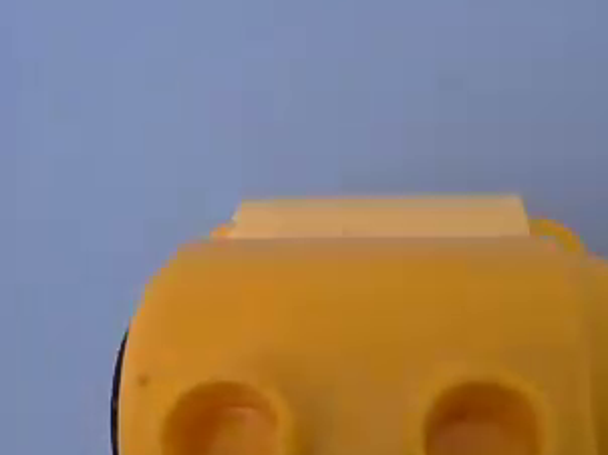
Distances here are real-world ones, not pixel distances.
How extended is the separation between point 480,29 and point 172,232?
0.063 m

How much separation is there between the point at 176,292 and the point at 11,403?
0.255 ft

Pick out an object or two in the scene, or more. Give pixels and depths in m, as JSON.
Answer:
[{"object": "yellow car", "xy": [371, 405], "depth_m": 0.063}]

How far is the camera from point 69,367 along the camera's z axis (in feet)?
0.437

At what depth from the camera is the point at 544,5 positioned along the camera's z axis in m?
0.137

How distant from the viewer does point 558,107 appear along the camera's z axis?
131mm

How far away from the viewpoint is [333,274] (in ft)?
0.223

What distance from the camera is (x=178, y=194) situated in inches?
5.46

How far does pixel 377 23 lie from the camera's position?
141 mm

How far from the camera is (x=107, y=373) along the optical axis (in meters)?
0.131

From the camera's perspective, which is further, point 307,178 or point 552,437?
point 307,178

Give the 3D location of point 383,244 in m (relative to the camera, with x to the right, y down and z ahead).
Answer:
(0.007, 0.002, 0.070)

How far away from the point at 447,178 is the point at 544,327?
0.228 ft

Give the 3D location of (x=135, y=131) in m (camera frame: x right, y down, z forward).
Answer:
(-0.029, -0.016, 0.143)

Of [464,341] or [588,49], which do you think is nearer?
[464,341]

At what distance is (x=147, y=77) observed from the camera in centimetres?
14.6

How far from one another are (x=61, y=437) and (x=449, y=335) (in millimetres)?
87
